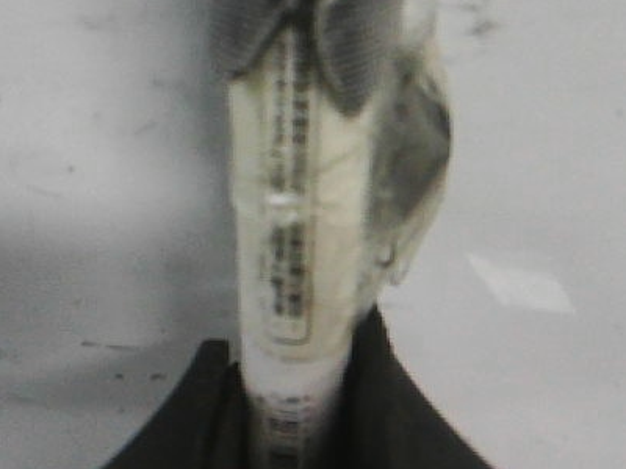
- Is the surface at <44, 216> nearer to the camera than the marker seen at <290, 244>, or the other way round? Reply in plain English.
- It looks like the marker seen at <290, 244> is nearer.
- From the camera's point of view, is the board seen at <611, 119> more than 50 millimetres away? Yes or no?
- Yes
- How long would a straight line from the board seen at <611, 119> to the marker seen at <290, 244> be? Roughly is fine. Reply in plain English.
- That's roughly 51 millimetres.
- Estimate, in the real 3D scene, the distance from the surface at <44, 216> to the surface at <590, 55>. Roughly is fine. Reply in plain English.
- About 85 millimetres.
